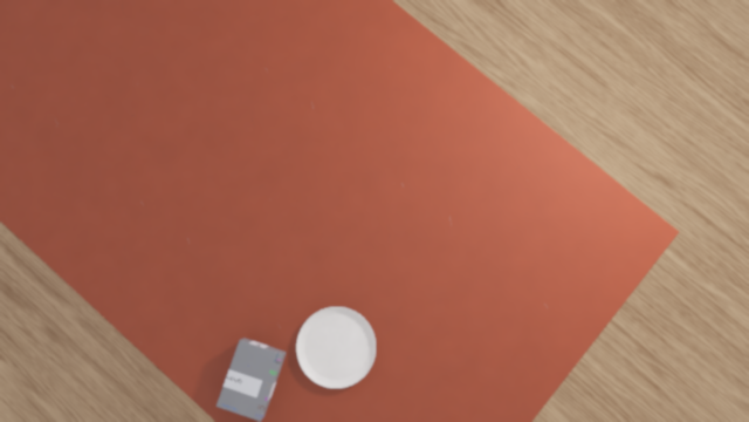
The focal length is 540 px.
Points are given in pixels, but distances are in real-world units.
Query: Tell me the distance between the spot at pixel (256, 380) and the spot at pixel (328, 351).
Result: 5.6 inches.
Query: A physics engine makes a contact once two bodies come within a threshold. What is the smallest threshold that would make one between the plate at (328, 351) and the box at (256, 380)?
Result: 0.9 inches.
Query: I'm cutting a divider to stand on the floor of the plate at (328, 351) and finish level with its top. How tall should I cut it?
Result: 0.4 inches.
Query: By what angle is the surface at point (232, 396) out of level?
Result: 0 deg.
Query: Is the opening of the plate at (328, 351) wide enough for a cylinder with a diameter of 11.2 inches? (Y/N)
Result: N.
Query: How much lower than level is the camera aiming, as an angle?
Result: 82 deg.
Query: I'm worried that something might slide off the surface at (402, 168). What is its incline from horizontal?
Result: 0 deg.
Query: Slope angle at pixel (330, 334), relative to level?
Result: 0 deg.
